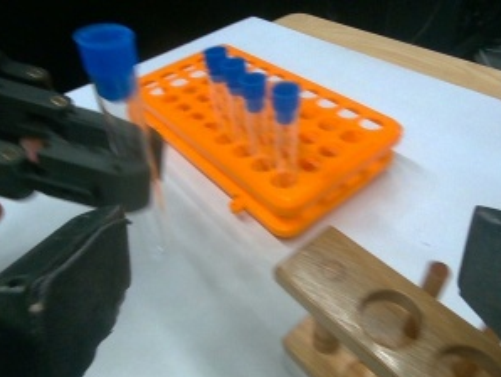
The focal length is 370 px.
Q1. Quick check: width of the blue cap seen at column 105, row 41?
A1. 1.6 cm or so.

Q2. Give me the longest visible dimension of the blue cap seen at column 105, row 41.
A2. Roughly 2.3 cm at its longest.

Q3. If you measured straight from the blue cap seen at column 105, row 41 to the blue-capped tube seen at column 253, row 81 with a ruler, what would you get?
A3. About 11.1 cm, straight-line.

Q4. How far away does the test tube seen at column 284, row 90 sit from the point where this was shot?
A4. Its depth is about 19.5 cm.

